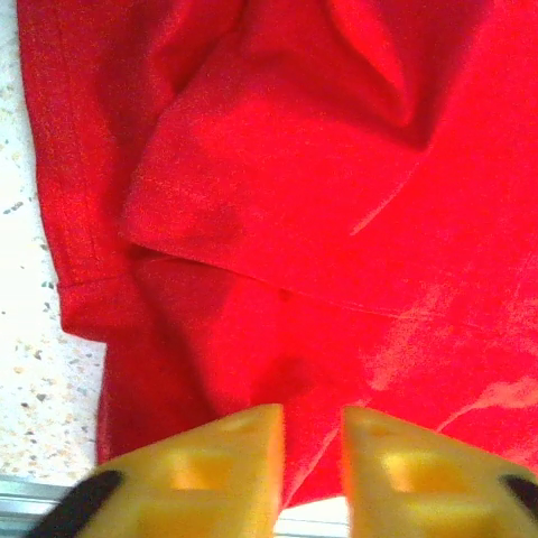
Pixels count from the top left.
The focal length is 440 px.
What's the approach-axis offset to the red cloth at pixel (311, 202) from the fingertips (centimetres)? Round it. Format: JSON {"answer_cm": 8}
